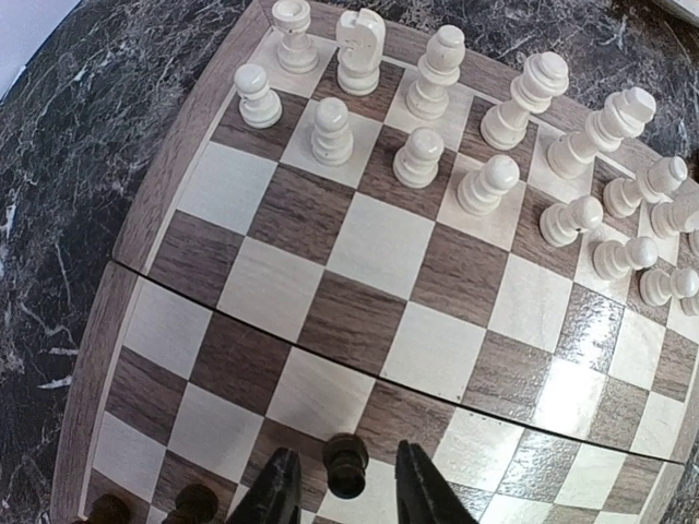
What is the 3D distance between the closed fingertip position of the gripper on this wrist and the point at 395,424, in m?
0.034

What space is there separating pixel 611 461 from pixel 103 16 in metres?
0.377

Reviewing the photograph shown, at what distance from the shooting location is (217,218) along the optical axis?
0.132 meters

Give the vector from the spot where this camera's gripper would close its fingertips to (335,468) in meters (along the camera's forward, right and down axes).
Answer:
(0.009, -0.004, 0.008)

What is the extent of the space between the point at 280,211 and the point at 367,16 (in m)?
0.073

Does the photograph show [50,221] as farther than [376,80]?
Yes

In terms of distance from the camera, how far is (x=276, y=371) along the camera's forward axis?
0.408ft

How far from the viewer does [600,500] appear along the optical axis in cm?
11.4

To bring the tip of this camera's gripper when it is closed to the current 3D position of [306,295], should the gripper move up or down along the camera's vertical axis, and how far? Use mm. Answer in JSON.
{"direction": "up", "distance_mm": 43}

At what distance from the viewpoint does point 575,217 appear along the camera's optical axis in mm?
109

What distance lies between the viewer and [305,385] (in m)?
0.124

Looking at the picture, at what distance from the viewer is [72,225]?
0.158 metres

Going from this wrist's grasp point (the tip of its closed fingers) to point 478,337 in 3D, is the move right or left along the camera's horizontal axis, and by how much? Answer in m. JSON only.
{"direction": "right", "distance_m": 0.047}

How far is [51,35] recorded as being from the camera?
0.585 ft

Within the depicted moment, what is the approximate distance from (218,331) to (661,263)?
7.55 inches

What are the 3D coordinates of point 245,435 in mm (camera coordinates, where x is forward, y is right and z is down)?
(121, -34, 61)

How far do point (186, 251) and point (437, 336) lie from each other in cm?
9.5

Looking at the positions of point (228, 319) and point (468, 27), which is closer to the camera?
point (228, 319)

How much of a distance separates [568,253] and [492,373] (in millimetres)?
56

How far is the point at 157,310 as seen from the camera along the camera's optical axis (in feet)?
0.417

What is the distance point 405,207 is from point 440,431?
3.20 inches

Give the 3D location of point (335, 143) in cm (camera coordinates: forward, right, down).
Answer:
(12.3, -0.2, -4.1)

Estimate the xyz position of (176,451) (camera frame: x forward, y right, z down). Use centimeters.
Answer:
(12.0, -6.2, 7.1)

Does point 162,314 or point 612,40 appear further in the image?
point 612,40

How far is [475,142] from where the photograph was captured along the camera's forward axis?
0.136 meters
